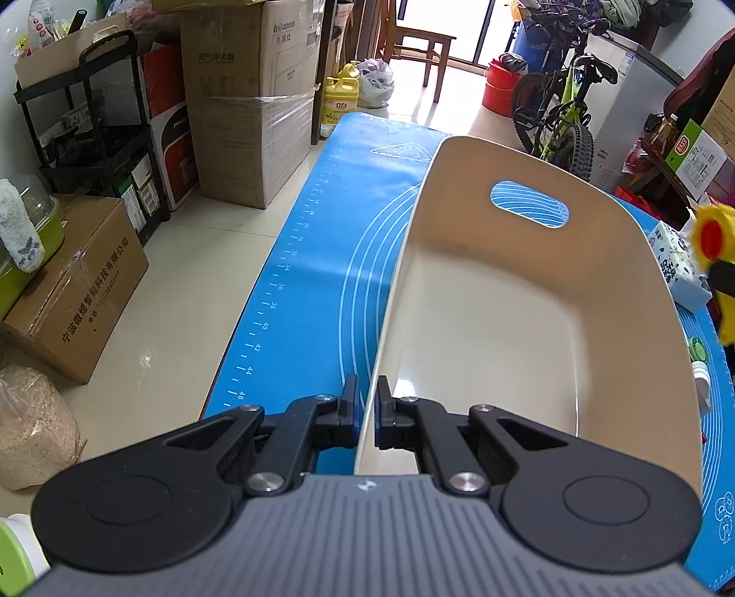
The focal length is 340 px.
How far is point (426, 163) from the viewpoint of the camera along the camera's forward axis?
1.435 ft

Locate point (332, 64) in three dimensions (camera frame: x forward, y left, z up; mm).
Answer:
(1232, 159, 1029)

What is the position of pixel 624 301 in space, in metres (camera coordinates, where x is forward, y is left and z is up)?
(0.240, -0.223, -0.001)

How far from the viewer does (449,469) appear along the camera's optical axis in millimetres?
62

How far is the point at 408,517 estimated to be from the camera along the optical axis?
0.160 feet

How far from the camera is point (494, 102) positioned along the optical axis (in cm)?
183.2

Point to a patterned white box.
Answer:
(675, 266)

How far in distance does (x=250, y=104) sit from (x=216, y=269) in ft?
1.444

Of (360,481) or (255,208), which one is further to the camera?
(255,208)

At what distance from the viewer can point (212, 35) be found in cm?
56.6

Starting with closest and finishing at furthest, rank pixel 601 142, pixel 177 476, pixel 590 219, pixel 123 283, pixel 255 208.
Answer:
1. pixel 177 476
2. pixel 590 219
3. pixel 123 283
4. pixel 255 208
5. pixel 601 142

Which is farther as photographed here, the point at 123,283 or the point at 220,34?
the point at 123,283

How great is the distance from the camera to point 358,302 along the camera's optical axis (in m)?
0.288

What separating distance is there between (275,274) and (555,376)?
0.863 ft

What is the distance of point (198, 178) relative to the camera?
0.997 m

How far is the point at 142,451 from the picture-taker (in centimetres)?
5.8

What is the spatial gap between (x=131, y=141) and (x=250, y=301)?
751mm

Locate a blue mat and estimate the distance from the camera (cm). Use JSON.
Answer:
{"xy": [313, 257], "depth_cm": 31.0}

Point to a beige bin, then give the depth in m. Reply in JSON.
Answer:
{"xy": [496, 330], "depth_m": 0.287}

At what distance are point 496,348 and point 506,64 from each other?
2108mm
